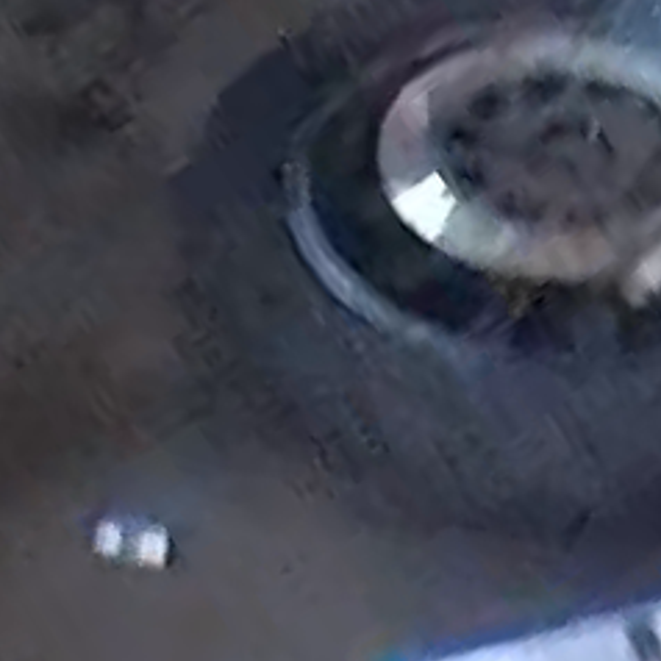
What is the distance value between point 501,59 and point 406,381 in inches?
9.48

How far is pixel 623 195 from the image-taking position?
3.081 ft

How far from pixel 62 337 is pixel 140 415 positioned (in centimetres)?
10.2

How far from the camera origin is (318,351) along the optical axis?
0.916 metres

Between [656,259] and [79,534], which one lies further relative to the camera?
[79,534]

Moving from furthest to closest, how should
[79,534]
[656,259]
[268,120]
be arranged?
[268,120], [79,534], [656,259]

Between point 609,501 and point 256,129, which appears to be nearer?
point 609,501

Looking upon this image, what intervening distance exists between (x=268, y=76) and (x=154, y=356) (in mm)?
222

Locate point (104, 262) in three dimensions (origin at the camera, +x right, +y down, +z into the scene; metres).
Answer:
(-0.141, -0.042, 1.053)

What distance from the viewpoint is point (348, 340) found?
917 millimetres

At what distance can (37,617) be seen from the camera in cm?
85.5

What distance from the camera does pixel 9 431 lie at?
88.6cm

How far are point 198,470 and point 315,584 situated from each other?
0.288 ft

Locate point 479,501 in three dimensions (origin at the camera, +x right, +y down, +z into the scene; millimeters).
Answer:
(82, 94, 894)

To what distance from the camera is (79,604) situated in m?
0.859

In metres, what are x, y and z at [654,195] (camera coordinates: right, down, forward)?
(0.186, -0.078, 0.937)

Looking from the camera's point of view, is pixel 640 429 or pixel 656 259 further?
pixel 640 429

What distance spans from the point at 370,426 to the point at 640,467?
0.152m

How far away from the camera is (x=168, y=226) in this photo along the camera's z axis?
103.9 cm

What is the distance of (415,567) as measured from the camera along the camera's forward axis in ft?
2.891

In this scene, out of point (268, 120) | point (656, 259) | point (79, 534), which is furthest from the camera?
point (268, 120)

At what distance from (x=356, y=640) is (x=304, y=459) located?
0.334ft

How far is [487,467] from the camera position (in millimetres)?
894
